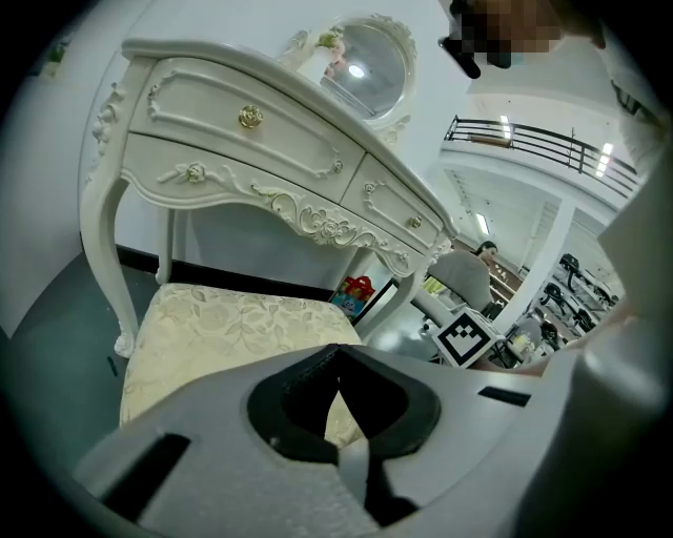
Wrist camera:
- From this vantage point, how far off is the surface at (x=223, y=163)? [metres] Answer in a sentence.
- From the viewpoint of this photo, the surface at (x=223, y=163) is 0.174 m away.
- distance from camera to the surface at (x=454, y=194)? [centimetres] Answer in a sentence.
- The camera sees the surface at (x=454, y=194) at a depth of 337.3 cm.
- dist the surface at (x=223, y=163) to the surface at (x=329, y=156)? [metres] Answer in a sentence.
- The surface at (x=329, y=156) lies at a distance from the surface at (x=223, y=163) of about 0.171 m.
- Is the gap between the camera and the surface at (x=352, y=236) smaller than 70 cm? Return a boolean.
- True
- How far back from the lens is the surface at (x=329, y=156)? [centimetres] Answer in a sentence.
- From the lens, the surface at (x=329, y=156) is about 24.2 cm away.
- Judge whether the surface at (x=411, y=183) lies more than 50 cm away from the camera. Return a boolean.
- False
